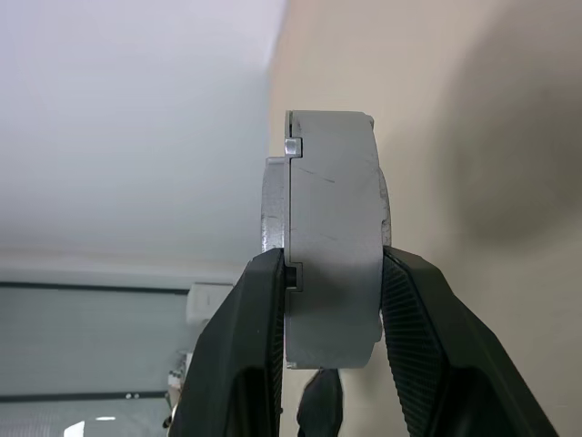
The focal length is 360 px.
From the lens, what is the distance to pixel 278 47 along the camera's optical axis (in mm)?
708

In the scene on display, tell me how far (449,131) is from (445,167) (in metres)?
0.020

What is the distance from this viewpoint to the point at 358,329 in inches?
3.73

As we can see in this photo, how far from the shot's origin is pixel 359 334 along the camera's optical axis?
0.095 m

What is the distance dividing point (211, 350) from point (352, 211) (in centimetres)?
4.9

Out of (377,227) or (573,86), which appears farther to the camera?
(573,86)

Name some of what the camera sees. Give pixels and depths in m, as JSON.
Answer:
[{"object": "lid", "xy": [275, 205], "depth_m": 0.103}]

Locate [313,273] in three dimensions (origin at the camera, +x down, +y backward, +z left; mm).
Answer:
(14, -91, -7)

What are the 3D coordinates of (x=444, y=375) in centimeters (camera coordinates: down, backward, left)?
(2.7, -6.1, -2.7)

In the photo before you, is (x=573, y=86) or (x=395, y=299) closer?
(x=395, y=299)

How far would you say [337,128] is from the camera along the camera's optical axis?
0.105 meters

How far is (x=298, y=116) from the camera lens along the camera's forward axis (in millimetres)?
108

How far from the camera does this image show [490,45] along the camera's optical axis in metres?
0.171

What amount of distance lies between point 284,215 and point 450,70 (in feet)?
0.527

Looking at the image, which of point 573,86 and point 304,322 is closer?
point 304,322

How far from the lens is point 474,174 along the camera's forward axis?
0.178 meters

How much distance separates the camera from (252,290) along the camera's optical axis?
73 mm
